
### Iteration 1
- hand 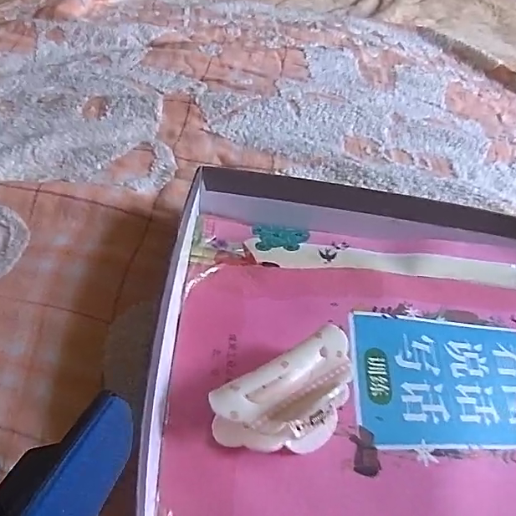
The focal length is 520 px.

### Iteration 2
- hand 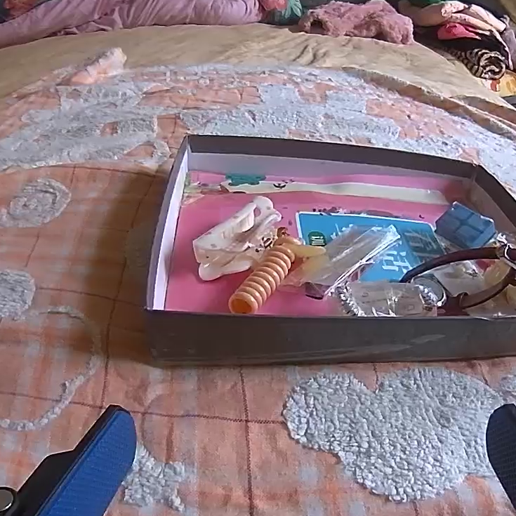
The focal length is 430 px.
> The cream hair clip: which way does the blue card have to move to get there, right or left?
Left
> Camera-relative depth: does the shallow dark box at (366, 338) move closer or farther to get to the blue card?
Farther
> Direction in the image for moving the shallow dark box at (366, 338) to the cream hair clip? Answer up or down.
Up
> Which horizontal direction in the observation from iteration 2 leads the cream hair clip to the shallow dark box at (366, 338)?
Right
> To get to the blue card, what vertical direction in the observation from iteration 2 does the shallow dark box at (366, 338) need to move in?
Up
